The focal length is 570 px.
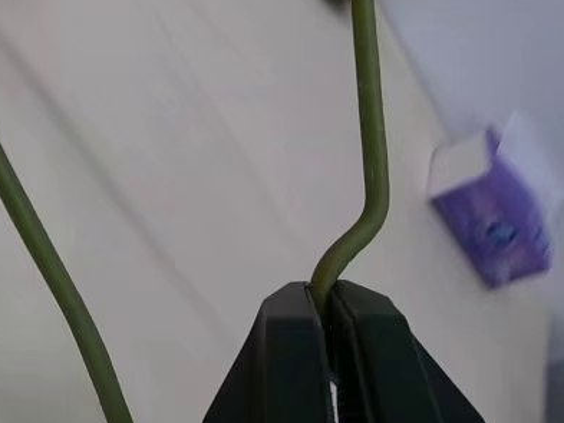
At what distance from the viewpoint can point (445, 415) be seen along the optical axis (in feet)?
0.221

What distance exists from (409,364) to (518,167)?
51.5cm

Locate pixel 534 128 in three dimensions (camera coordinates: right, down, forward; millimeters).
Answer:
(257, -84, 592)

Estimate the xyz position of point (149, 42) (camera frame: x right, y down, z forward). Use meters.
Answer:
(-0.064, -0.082, 0.277)

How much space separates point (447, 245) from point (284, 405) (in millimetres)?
470

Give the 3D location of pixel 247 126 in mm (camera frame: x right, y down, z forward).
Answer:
(-20, -47, 322)

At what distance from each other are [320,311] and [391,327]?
0.048 ft

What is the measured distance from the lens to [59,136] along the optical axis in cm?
20.6

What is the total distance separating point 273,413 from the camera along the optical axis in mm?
63

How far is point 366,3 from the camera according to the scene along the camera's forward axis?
9.4 cm

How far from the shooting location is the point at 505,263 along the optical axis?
519 mm

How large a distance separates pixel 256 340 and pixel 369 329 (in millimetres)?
15

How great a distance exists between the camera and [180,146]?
26.4cm

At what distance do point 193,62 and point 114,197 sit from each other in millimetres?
115

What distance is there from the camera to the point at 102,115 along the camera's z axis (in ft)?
0.751

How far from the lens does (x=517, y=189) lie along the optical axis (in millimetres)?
510

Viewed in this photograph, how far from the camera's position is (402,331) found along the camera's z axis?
7.6 centimetres
